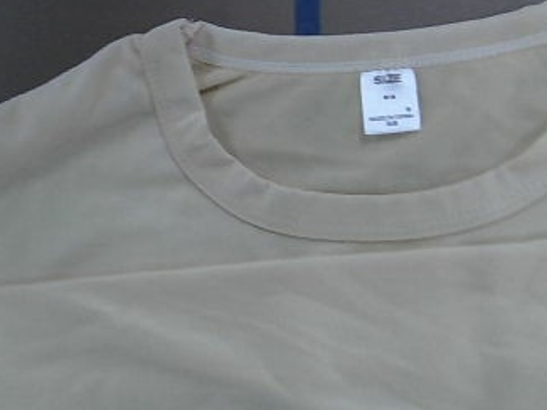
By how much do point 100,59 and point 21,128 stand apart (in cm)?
4.3

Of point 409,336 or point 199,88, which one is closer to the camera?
point 409,336

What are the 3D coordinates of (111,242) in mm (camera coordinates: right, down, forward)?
(-63, 15, 301)

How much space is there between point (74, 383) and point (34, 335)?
25 mm

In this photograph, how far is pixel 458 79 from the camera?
30.3 centimetres

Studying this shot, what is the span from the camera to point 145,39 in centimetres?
31.1

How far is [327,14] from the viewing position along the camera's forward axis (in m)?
0.312

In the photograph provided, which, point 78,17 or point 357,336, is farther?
point 78,17

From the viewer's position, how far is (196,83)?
1.021ft

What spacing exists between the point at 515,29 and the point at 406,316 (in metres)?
0.118

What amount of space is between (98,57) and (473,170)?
154 millimetres

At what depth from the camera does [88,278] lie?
299mm

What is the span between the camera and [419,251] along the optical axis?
29.2 cm

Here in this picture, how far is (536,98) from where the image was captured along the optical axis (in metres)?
0.299

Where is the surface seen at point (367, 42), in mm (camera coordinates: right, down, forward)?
(37, -64, 308)

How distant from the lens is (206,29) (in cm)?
31.5

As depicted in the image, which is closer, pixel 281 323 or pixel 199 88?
pixel 281 323

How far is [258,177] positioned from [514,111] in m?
0.099

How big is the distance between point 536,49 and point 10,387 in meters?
0.238

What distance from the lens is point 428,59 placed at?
305 millimetres

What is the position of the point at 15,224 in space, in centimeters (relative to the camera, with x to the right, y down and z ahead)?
(-10.3, 0.8, 30.6)
